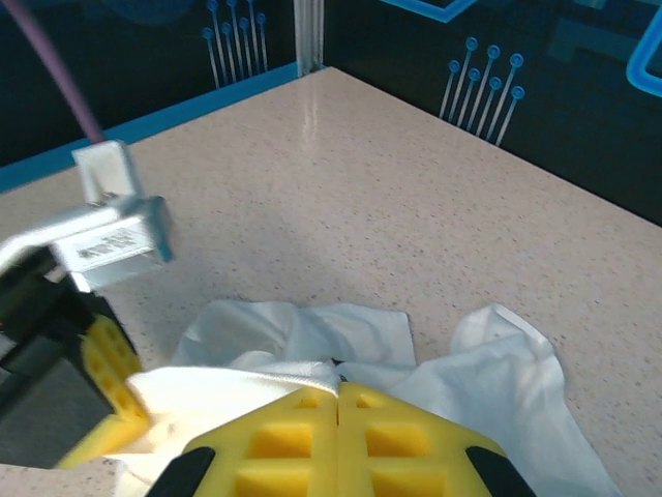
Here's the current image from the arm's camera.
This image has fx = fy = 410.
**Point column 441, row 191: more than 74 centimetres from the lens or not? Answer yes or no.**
no

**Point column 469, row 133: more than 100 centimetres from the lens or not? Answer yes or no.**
no

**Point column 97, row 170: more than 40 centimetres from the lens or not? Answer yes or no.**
no

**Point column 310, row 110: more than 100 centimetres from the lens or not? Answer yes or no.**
no

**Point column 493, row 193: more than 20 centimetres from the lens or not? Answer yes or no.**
yes

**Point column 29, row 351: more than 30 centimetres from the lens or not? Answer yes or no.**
no

